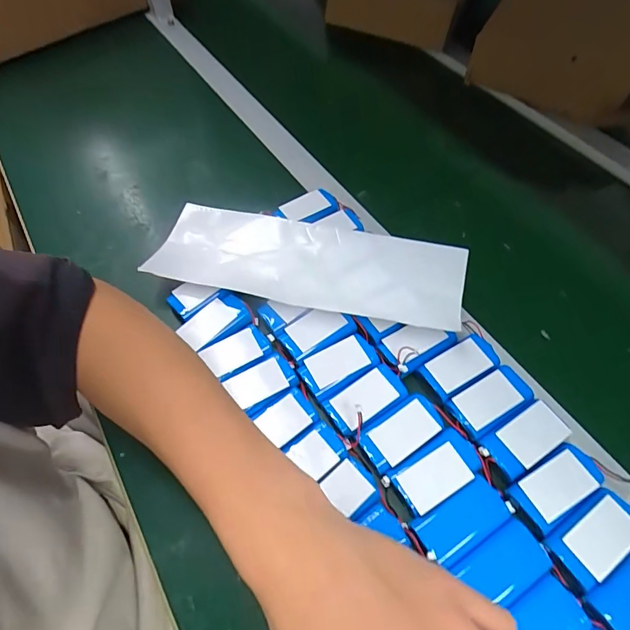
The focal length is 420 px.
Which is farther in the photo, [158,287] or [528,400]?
[158,287]

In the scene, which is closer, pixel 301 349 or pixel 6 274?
pixel 6 274

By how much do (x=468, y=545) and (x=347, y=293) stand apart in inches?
8.78

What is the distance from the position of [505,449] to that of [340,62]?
2.157ft

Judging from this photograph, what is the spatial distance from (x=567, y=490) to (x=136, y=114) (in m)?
0.864

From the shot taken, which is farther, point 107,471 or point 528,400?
point 107,471

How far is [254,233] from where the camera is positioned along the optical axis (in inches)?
17.05

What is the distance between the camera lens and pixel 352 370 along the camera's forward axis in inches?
13.94

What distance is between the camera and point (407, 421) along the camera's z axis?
13.05 inches

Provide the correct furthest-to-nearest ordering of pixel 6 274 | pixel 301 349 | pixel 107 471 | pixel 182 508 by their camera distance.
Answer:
1. pixel 107 471
2. pixel 301 349
3. pixel 182 508
4. pixel 6 274

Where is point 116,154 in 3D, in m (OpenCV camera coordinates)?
(-0.414, -0.335, 0.872)

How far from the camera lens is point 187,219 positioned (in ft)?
1.477

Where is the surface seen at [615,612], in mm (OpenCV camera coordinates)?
(193, 191, 268)

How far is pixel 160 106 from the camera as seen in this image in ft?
2.497

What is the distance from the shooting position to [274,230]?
43.1cm

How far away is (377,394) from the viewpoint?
0.343 metres

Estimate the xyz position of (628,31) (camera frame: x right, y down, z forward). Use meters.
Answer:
(0.350, -0.316, 0.466)

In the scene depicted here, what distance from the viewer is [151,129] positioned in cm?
81.3

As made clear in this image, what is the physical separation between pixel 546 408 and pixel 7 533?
1.307 feet

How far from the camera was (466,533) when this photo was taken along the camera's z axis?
29.5 centimetres

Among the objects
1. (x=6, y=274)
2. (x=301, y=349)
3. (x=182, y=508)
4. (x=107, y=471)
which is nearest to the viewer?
(x=6, y=274)

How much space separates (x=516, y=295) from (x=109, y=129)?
0.812 meters

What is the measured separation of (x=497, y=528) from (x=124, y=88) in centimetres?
83.4
